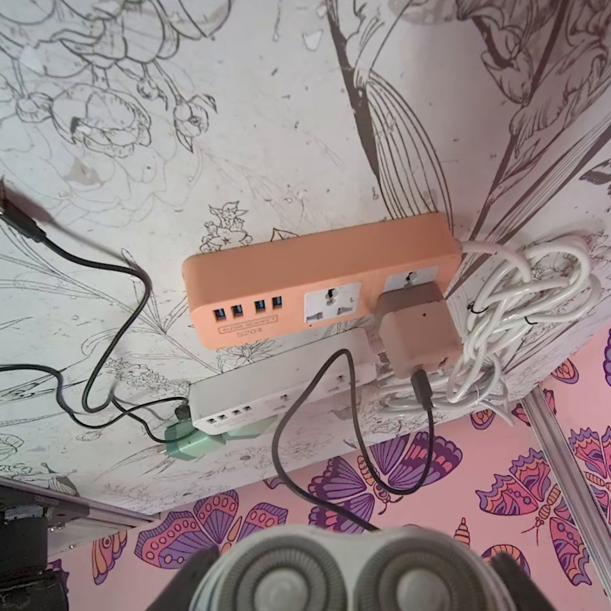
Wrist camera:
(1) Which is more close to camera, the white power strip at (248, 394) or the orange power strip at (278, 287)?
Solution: the orange power strip
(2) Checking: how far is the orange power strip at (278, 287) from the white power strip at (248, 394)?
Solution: 15 centimetres
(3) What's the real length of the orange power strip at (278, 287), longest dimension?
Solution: 15 centimetres
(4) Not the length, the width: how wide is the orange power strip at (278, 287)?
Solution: 5 centimetres
